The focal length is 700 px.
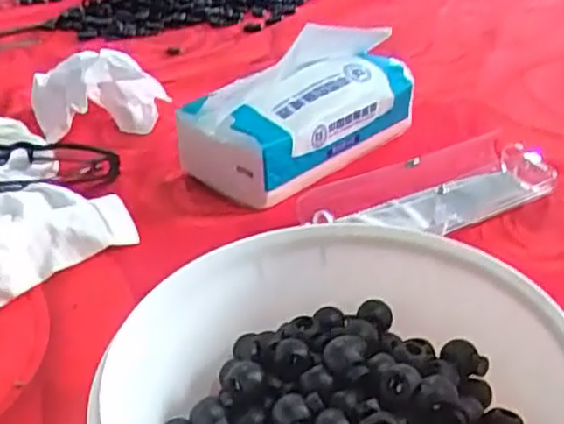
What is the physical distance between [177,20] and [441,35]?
295mm

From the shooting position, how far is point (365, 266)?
0.988 feet

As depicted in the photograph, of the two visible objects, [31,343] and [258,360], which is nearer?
[258,360]

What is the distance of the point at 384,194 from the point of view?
0.443 meters

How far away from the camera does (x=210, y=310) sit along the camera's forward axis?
0.294 m

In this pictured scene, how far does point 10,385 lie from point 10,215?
0.458 ft

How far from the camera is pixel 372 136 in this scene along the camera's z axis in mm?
493

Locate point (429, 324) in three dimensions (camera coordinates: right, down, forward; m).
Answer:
(0.063, 0.048, 0.301)

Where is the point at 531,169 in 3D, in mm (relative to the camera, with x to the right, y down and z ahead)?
(159, -27, 448)

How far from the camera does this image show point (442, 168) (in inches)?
17.41

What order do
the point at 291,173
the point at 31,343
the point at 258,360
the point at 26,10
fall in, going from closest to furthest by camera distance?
1. the point at 258,360
2. the point at 31,343
3. the point at 291,173
4. the point at 26,10

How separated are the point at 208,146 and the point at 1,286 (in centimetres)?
15.5

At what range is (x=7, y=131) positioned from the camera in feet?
1.753

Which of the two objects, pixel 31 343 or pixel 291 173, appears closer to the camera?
pixel 31 343

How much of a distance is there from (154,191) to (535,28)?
42.7cm

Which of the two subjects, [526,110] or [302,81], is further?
[526,110]

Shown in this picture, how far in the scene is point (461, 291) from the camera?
0.935 ft

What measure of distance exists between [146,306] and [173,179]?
23.6 cm

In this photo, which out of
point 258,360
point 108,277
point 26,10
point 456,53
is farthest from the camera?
point 26,10

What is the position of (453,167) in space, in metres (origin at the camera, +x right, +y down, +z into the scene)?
(0.109, -0.028, 0.445)

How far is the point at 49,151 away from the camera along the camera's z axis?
1.582 feet

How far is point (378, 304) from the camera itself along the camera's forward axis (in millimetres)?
306

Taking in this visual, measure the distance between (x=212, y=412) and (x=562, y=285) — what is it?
19.9 cm
